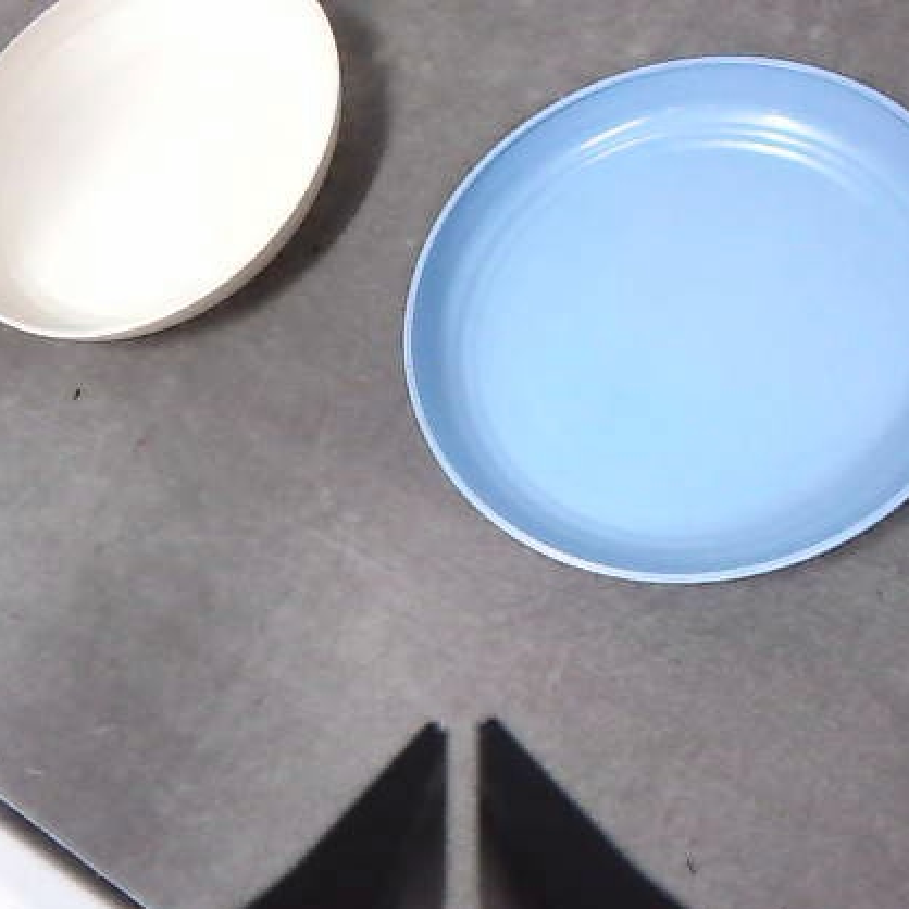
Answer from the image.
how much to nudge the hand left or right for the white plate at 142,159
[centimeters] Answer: 14.5cm left
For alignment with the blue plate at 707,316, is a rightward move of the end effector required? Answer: yes
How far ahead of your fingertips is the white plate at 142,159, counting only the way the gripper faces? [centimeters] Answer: 37.7cm
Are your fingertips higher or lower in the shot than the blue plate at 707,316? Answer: lower
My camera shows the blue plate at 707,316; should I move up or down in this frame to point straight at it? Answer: up
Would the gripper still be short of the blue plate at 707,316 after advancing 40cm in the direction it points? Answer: no
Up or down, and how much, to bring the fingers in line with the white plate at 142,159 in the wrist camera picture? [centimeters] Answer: 6.2cm up
